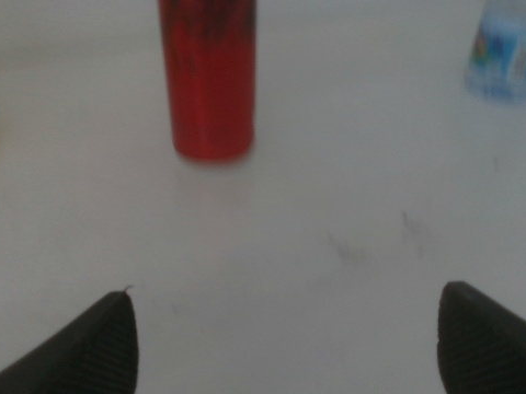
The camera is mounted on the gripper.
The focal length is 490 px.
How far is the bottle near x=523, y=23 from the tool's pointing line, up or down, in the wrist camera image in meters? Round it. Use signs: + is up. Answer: +0.05
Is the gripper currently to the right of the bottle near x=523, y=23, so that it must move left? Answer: no
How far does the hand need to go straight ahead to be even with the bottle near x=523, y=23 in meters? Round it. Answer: 0.31
